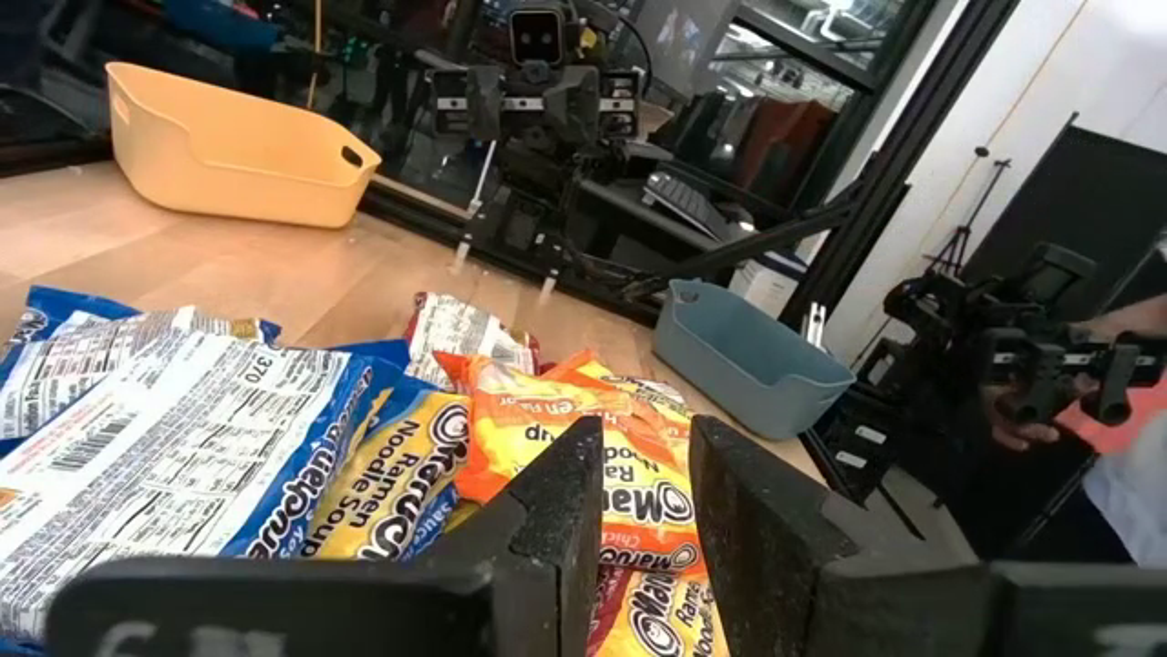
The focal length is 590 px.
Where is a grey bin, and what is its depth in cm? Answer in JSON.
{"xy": [735, 331], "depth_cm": 72.4}
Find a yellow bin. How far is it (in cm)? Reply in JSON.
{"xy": [265, 143], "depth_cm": 61.2}
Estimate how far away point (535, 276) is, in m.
0.70
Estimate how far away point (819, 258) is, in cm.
72.6
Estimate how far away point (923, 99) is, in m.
0.63
